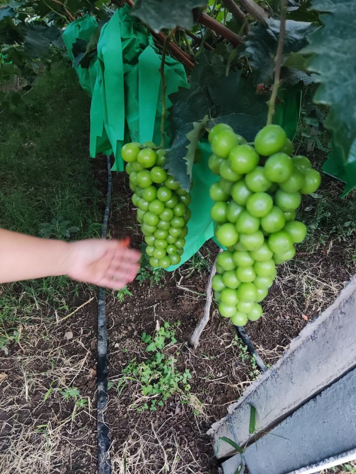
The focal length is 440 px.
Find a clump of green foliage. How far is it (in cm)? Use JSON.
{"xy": [157, 372], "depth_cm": 115.1}
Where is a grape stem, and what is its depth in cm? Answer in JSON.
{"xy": [163, 83], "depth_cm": 58.4}
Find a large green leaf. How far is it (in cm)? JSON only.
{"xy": [211, 111], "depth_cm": 58.9}
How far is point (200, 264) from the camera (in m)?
1.414
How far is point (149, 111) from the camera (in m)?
0.712
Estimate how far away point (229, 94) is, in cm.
56.6
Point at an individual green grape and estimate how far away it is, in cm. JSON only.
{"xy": [270, 140], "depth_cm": 41.4}
